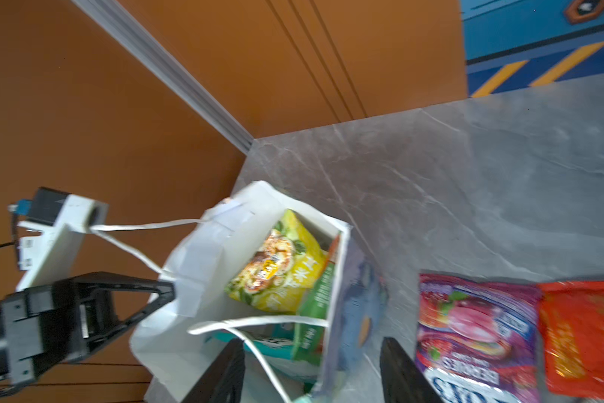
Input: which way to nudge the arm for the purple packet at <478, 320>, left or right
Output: right
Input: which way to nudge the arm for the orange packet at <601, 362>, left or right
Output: right
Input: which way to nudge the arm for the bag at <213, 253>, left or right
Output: left
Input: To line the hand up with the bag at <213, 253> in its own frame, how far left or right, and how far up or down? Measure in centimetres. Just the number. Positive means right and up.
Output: -11.2, -9.3
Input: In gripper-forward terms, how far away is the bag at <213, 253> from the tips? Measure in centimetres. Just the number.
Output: 18.2
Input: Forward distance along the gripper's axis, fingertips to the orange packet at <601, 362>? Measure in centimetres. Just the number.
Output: 9.1
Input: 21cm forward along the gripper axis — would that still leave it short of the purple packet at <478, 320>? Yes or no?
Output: No
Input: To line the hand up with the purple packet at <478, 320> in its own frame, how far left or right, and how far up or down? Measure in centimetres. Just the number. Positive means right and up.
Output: 20.1, -16.0
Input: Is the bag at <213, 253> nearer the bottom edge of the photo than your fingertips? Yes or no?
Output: No
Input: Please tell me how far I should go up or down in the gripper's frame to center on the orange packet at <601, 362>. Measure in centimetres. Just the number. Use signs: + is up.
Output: -14.9
